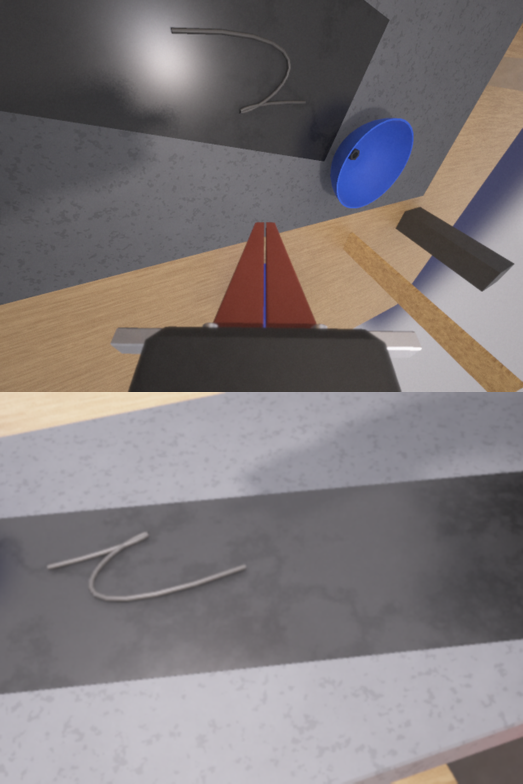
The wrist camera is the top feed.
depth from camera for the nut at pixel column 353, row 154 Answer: 44.0 centimetres
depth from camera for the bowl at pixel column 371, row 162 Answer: 46.7 centimetres
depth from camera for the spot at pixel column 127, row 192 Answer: 29.6 centimetres
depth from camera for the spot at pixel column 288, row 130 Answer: 35.5 centimetres
